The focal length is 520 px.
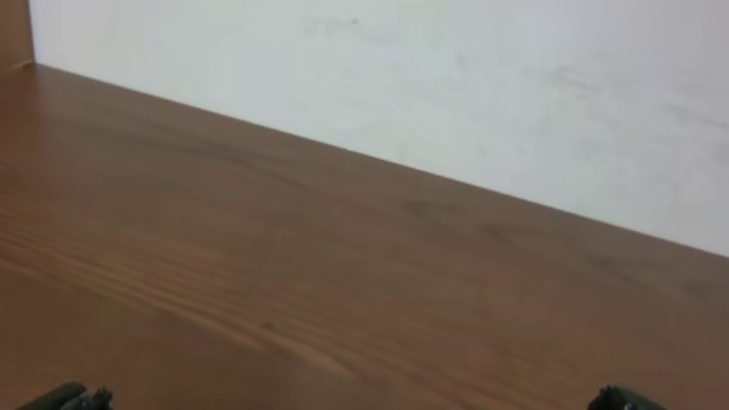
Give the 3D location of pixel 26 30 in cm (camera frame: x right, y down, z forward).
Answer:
(-41.5, -21.3, 62.4)

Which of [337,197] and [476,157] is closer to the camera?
[337,197]

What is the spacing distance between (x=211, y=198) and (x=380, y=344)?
213 millimetres

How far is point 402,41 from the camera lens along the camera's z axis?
1.860 feet

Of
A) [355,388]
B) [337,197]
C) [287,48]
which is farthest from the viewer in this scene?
[287,48]

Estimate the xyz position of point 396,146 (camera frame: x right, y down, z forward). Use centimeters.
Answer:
(3.7, -6.9, 61.7)

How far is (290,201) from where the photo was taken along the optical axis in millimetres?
491

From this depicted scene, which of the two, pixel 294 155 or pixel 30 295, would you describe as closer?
pixel 30 295

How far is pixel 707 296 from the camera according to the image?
0.51 m

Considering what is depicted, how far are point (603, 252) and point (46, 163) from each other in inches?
21.65

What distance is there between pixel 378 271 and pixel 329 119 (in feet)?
0.84

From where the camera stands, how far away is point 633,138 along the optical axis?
56.3 cm

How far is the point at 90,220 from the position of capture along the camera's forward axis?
0.39 meters

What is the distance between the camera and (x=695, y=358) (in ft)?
1.36

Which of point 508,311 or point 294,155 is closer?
point 508,311

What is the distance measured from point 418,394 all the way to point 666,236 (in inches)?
17.14

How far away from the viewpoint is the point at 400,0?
55.0 centimetres

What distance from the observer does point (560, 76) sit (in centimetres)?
55.3

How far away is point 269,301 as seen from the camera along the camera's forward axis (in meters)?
0.36

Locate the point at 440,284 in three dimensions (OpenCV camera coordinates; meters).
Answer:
(0.062, 0.066, 0.426)

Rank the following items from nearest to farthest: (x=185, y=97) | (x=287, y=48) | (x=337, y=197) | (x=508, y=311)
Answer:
(x=508, y=311), (x=337, y=197), (x=287, y=48), (x=185, y=97)

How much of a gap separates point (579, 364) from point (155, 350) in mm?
294

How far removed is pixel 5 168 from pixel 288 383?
32.4cm
